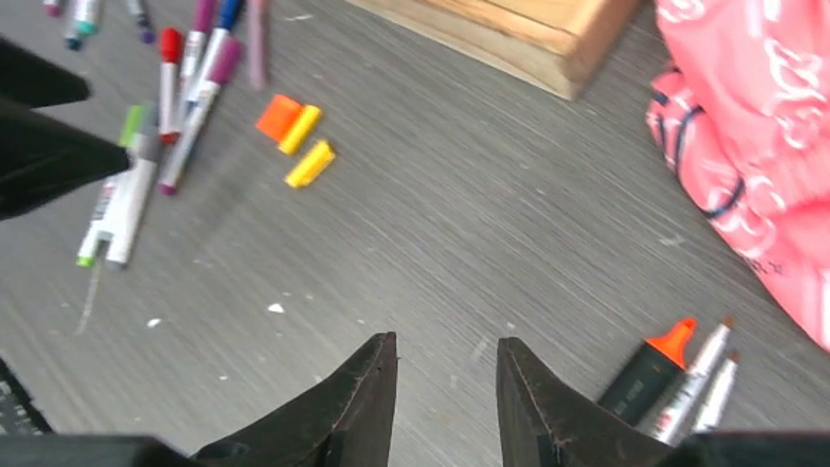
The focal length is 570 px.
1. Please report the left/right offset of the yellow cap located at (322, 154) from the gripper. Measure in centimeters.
Close to 9.4 cm to the left.
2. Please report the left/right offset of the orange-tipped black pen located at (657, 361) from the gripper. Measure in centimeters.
Close to 11.8 cm to the right.
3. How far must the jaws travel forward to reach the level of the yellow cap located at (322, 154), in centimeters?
25.4 cm in the pointing direction.
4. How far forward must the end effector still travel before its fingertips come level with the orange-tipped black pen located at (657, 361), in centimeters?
The orange-tipped black pen located at (657, 361) is 8.8 cm ahead.
